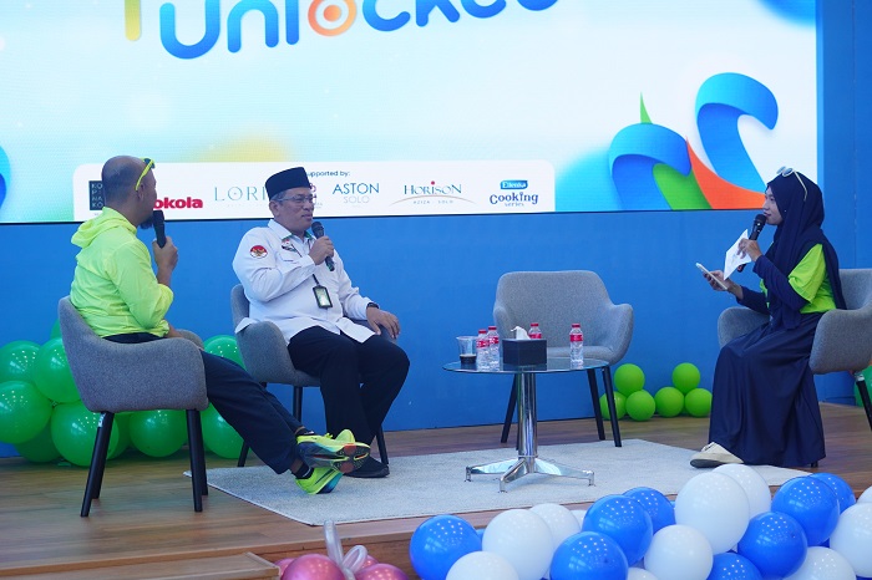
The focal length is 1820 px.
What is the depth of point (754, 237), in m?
7.824
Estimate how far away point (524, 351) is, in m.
7.108
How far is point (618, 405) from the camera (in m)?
9.428
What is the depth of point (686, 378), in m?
9.506
